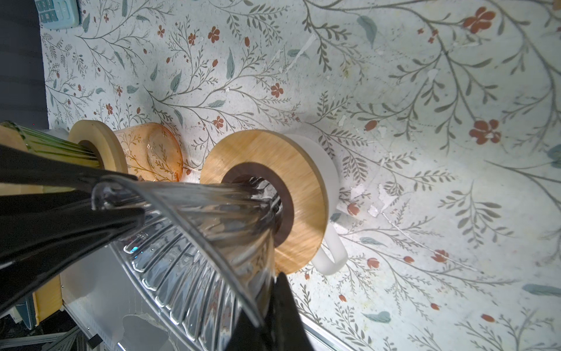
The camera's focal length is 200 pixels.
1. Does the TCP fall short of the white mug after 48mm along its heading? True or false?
True
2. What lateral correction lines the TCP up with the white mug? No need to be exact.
68mm to the right
